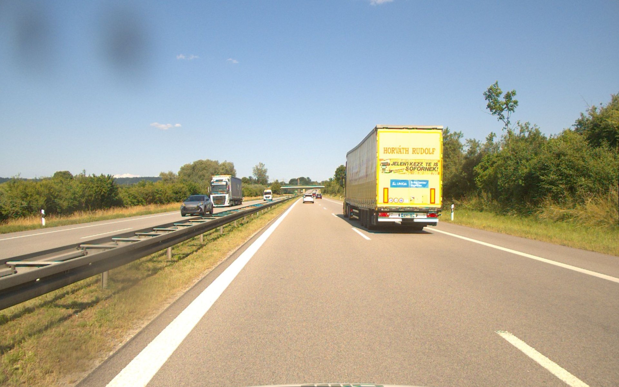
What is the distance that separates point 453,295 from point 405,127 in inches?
461

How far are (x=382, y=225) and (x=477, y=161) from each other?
21.9 metres

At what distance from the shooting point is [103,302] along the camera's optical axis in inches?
280

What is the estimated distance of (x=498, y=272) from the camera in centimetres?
1036

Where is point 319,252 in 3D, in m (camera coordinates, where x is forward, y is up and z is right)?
(13.84, -1.56, 0.13)

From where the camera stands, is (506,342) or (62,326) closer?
(506,342)

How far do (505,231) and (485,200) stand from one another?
41.7ft

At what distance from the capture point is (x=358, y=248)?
1483cm

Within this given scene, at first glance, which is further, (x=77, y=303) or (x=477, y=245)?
(x=477, y=245)

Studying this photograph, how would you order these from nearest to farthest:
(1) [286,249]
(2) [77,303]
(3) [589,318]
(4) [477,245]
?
1. (3) [589,318]
2. (2) [77,303]
3. (1) [286,249]
4. (4) [477,245]

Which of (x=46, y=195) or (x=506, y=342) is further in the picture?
(x=46, y=195)

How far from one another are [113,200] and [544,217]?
5738 centimetres

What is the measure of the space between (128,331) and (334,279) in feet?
14.4

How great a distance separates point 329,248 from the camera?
1464 cm

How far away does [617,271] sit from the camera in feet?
35.5

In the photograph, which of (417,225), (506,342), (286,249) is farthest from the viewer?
(417,225)

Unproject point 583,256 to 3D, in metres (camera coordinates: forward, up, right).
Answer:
(13.53, -1.63, 6.98)

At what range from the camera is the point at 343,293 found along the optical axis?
8.06 meters

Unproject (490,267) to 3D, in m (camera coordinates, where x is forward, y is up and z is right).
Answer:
(11.09, -1.56, 3.75)

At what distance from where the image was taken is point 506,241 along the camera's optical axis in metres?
17.7

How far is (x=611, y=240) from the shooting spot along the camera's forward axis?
1610cm

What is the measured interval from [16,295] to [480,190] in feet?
117

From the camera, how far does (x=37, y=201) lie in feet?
161
